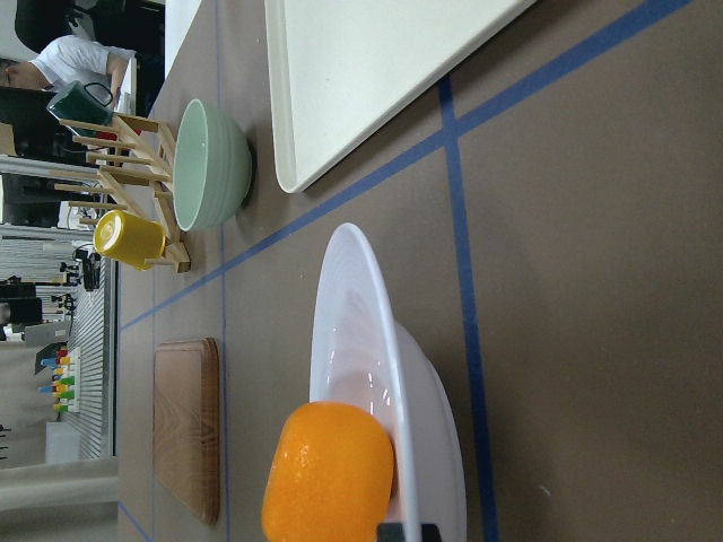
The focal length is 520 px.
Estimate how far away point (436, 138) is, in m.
0.296
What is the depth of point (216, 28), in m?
0.681
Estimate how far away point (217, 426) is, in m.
0.599
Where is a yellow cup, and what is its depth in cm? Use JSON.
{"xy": [127, 237], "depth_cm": 71.1}
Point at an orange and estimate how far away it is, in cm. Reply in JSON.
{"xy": [332, 468], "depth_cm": 18.8}
